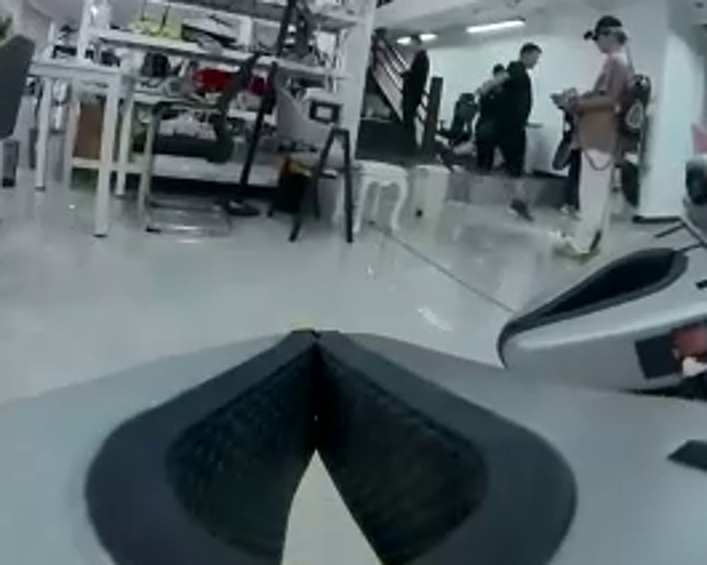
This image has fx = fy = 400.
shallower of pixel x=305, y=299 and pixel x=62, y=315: pixel x=62, y=315
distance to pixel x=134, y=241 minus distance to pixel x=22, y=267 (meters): 0.51
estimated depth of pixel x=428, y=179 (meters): 3.17
